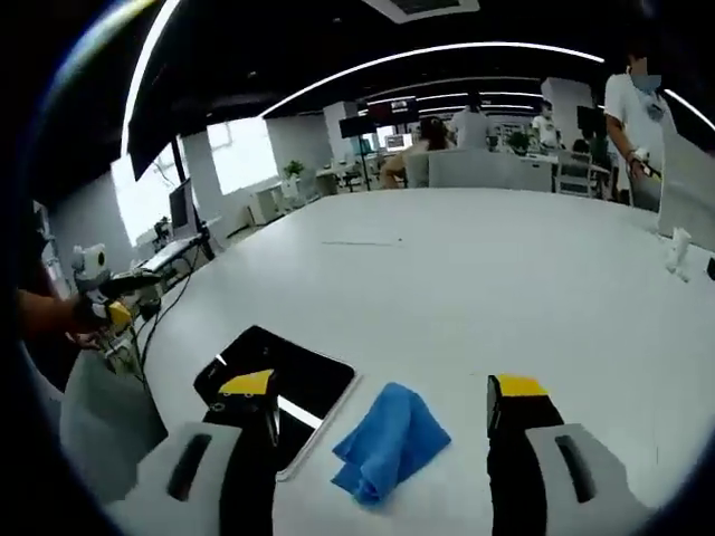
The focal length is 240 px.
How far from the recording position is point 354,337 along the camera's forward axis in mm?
309

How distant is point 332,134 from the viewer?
5.106 metres

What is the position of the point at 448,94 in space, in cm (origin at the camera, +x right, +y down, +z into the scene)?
(180.0, -411.2, 407.9)

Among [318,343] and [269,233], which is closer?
[318,343]

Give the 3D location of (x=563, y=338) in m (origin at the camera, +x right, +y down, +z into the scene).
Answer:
(0.248, 0.087, 0.218)

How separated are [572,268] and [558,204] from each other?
0.455m

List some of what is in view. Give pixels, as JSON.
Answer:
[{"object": "mirror", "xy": [276, 385]}, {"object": "crumpled cleaning cloth", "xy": [389, 440]}]

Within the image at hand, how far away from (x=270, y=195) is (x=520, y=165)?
446.7 centimetres

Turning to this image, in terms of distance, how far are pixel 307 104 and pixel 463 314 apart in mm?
6076

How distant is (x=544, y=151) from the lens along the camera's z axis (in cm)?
232.5

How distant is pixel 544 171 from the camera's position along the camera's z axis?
2.083m

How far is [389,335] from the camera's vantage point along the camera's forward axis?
30.2 cm

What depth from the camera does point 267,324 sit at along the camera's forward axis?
367mm

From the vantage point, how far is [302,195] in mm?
3879

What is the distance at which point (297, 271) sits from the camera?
51.8 cm

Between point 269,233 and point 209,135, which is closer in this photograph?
point 269,233

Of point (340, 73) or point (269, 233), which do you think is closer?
point (269, 233)

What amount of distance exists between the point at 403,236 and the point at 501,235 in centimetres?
24.1
